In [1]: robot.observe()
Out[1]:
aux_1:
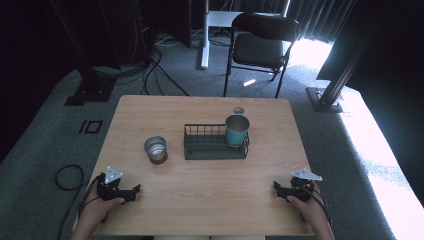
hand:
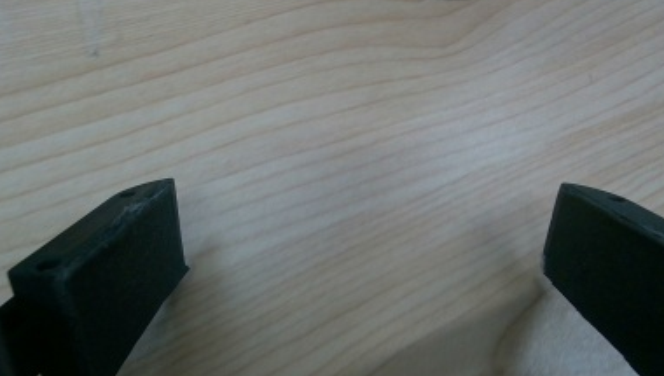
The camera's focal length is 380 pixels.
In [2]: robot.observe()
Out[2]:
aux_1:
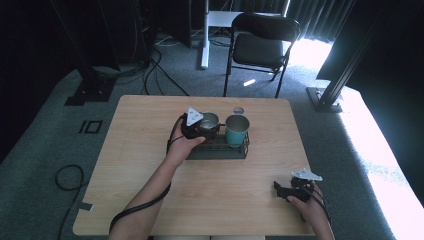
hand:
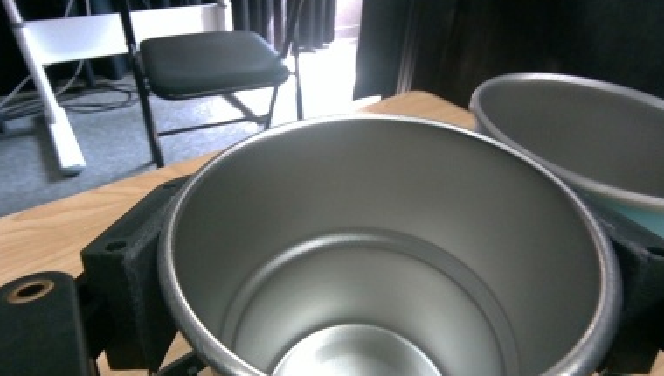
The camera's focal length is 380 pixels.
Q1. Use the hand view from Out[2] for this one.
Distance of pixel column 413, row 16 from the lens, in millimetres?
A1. approximately 1297 mm

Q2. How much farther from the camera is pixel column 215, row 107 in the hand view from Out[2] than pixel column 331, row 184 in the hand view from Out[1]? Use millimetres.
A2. 1554 mm

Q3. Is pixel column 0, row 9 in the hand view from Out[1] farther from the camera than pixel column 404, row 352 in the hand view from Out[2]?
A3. yes

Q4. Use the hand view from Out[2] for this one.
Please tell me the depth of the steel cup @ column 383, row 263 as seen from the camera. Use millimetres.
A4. approximately 103 mm

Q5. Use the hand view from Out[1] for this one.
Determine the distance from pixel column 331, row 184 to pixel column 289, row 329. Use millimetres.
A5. approximately 40 mm

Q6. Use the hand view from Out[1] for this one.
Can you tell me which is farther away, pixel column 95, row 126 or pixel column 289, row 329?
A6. pixel column 95, row 126

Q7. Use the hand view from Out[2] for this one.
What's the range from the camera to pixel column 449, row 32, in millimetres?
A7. approximately 1456 mm

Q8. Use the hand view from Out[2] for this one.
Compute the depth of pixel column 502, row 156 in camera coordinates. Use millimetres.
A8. approximately 84 mm

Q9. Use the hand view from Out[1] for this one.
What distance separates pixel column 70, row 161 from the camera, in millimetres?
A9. approximately 109 mm

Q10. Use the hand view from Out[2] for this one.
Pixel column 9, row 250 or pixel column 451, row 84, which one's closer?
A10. pixel column 9, row 250

